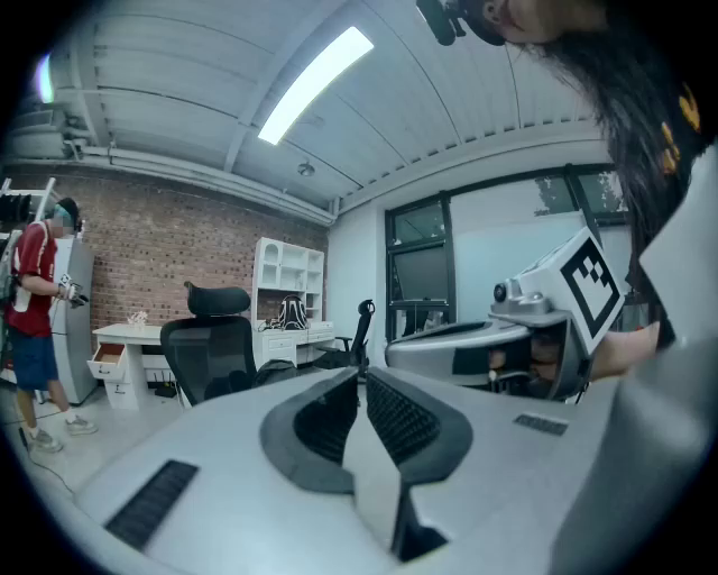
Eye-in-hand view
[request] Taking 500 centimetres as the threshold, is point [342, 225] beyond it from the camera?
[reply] No.
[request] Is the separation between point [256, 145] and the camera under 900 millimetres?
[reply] No.
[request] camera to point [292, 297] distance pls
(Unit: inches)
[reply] ~79.0 inches.
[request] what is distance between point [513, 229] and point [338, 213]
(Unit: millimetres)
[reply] ~2480 millimetres.
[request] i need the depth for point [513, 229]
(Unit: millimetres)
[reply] ~1428 millimetres.
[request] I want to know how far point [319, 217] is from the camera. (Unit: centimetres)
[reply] ~254.5 centimetres.
